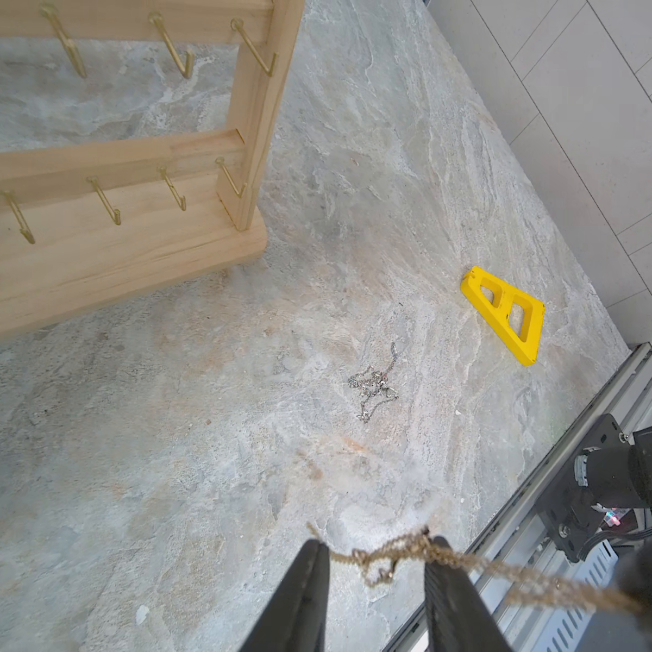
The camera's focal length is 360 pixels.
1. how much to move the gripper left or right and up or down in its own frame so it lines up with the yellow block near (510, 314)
Right by 6.8 inches; down by 3.8 inches
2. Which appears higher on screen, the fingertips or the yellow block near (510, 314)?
The yellow block near (510, 314)
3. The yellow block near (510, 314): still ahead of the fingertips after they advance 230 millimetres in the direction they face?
Yes
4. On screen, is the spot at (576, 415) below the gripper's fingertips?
No
